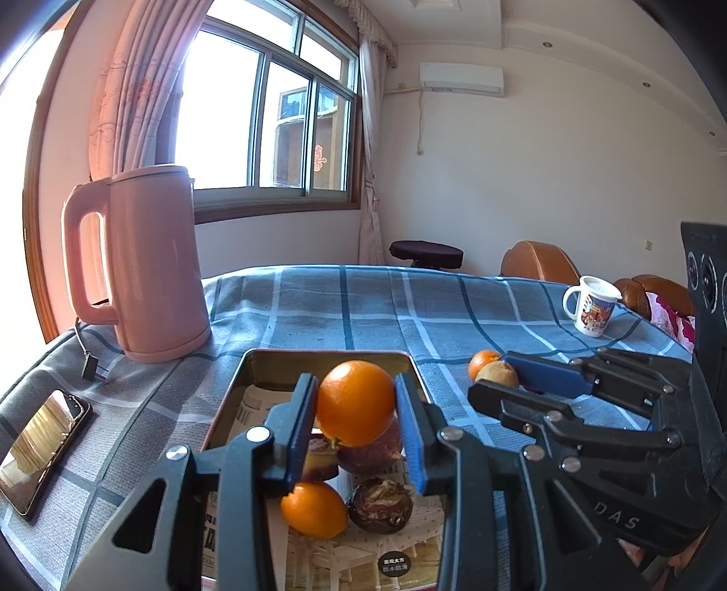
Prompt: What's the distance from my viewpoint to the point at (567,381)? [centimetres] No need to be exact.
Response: Around 11 cm

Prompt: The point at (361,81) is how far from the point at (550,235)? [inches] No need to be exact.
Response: Around 86 in

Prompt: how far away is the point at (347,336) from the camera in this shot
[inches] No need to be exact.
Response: Around 14 in

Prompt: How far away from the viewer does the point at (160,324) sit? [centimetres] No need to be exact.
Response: Around 27 cm

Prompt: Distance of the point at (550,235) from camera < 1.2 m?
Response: Nope

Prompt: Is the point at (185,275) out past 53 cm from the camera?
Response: Nope

